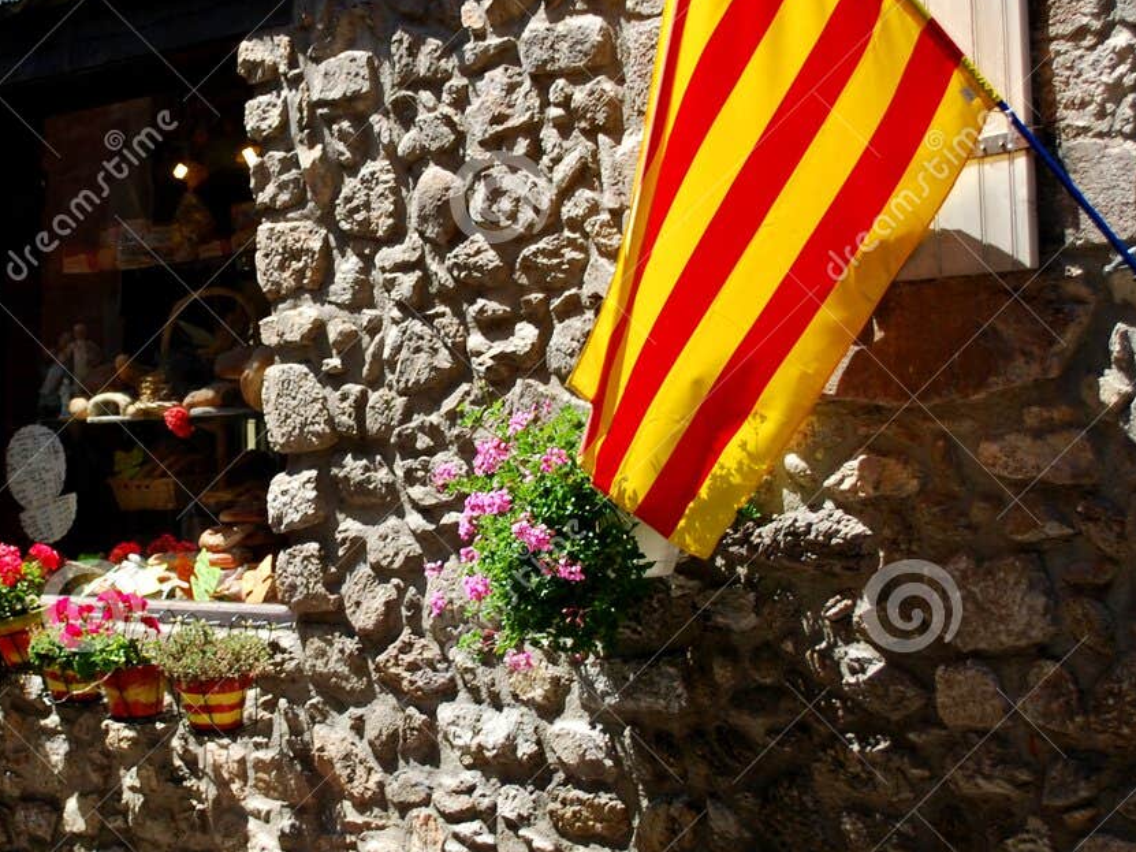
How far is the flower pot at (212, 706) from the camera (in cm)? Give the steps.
Edge pixels: (175, 693), (248, 693)
Actual span: about 21.0 cm
Span in the image = 248 - 175 = 73 px
Focal length: about 2040 px
Depth = focal length * actual span / span in the image = 2040 * 21.0 / 73 = 586.8 cm
